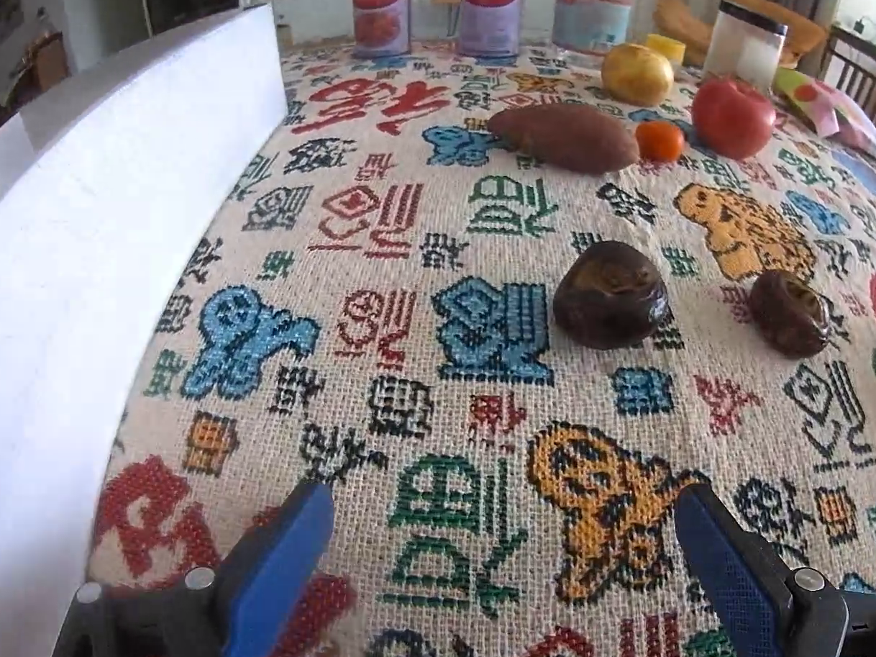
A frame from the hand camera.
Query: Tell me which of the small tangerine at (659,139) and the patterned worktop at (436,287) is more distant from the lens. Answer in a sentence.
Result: Comparing the patterned worktop at (436,287) and the small tangerine at (659,139), the more distant object is the small tangerine.
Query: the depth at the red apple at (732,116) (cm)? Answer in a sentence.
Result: The red apple at (732,116) sits 25.4cm from the camera.
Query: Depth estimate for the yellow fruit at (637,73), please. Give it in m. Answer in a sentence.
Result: Measured from the camera, the yellow fruit at (637,73) is 0.296m away.
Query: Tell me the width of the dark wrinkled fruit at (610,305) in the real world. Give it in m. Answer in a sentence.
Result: Measured across, the dark wrinkled fruit at (610,305) comes to 0.038m.
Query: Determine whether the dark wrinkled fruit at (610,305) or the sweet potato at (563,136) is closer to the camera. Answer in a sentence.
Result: For the dark wrinkled fruit at (610,305) versus the sweet potato at (563,136), closer to the camera is the dark wrinkled fruit.
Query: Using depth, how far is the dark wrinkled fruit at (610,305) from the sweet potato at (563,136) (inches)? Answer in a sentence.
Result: The dark wrinkled fruit at (610,305) and the sweet potato at (563,136) are 5.2in apart.
